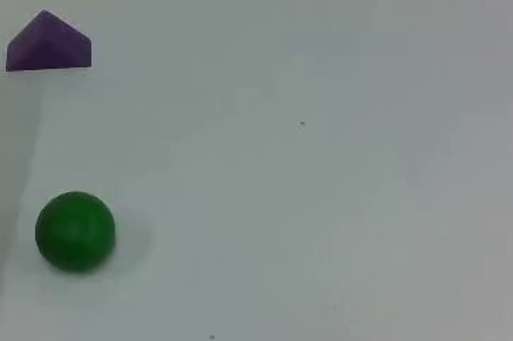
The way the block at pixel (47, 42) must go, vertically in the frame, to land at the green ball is down.
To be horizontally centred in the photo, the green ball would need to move right.
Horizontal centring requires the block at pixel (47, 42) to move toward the right.
